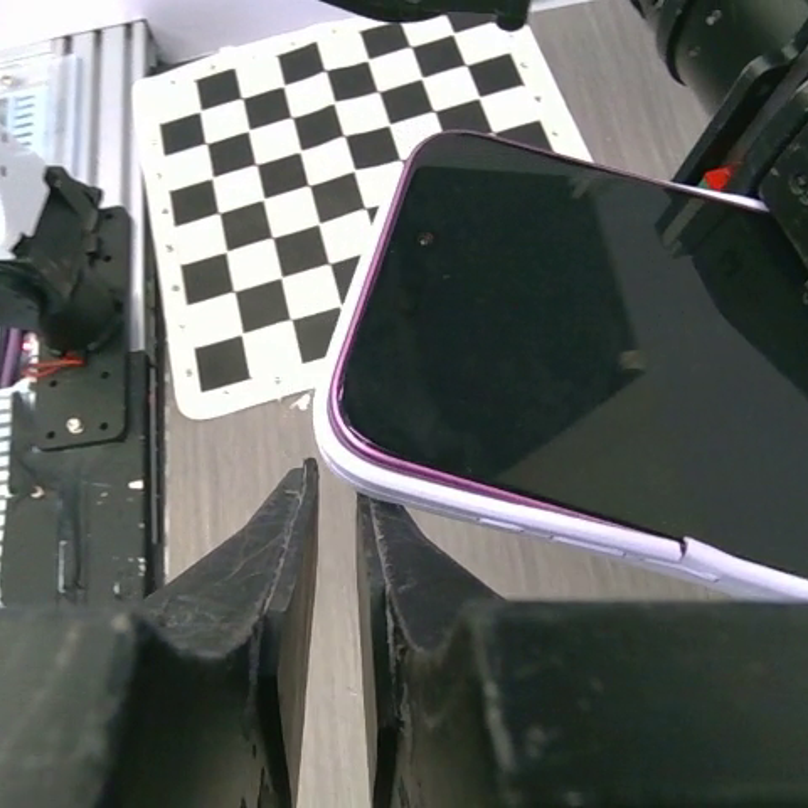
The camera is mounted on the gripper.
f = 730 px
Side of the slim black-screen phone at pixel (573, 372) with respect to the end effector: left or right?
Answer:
Right.
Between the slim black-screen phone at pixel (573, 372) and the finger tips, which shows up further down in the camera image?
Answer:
The finger tips.
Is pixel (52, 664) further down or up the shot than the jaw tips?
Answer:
Down.
